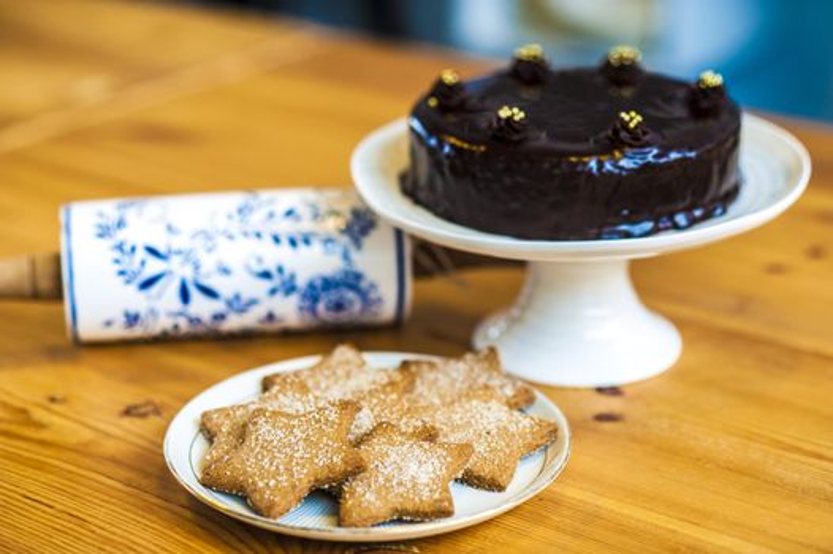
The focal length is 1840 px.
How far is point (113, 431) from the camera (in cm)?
110.6
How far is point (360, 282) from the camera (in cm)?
118.9
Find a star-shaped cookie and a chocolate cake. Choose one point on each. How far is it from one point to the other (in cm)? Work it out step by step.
Star-shaped cookie: pixel (289, 458), depth ≈ 98.3 cm
Chocolate cake: pixel (574, 149), depth ≈ 108.3 cm
Gap across the image ≈ 23.6 cm
Depth gap = 108.3 - 98.3 = 10.0 cm
Distance = √(gap across the image² + depth gap²) = √(23.6² + 10.0²) = 25.6 cm
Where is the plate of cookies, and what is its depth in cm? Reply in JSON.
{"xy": [368, 443], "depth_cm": 99.3}
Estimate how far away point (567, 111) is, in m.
1.127
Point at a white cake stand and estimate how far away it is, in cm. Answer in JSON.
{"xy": [586, 276], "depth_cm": 115.0}
